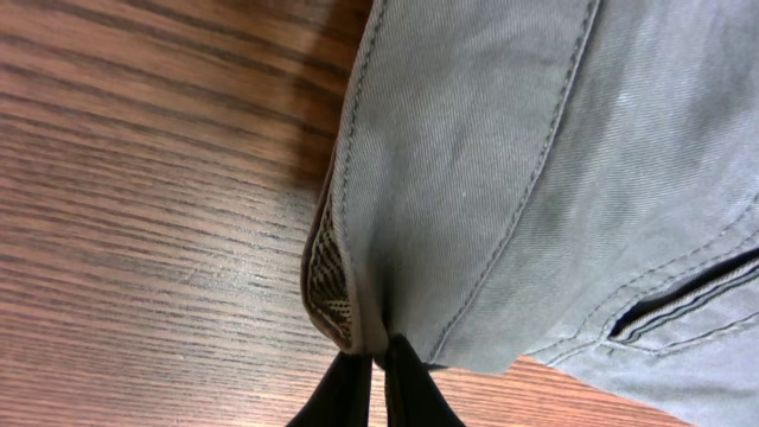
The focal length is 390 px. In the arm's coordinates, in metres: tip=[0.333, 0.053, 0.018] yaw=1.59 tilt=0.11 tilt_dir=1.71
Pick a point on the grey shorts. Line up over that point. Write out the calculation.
Grey shorts: at (510, 178)
Where the gripper would land: (367, 281)
Error right in the picture ≈ 0.041 m
Error up in the picture ≈ 0.034 m
Picture right, in the arm's axes = (cos(yaw), sin(yaw)) = (cos(1.59), sin(1.59)) = (-0.019, 1.000)
Picture up, in the arm's axes = (-sin(yaw), cos(yaw)) = (-1.000, -0.019)
Move = error right × picture right + error up × picture up = 0.041 × (-0.019, 1.000) + 0.034 × (-1.000, -0.019) = (-0.035, 0.040) m
Target = tip + move = (0.333, 0.053) + (-0.035, 0.040) = (0.298, 0.093) m
Distance to move = √((-0.035)² + 0.040²) = 0.053 m
Lined up to begin with (within 0.02 m)? 0.053 ≥ 0.02, so no
